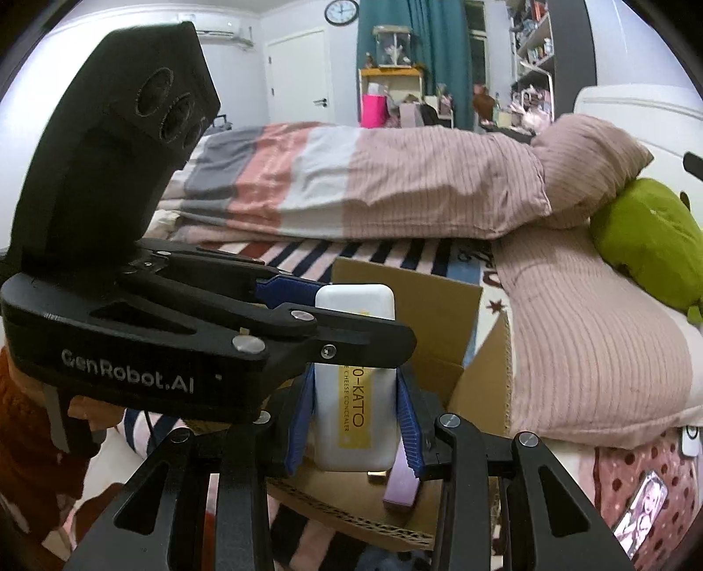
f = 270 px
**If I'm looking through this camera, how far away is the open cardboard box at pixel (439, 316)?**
approximately 8 inches

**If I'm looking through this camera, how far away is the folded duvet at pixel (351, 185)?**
approximately 21 inches

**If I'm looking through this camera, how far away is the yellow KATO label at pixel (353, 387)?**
approximately 4 inches

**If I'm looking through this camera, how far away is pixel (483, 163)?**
approximately 17 inches

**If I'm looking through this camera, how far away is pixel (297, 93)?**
approximately 100 inches

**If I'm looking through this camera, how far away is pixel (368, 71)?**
approximately 77 inches

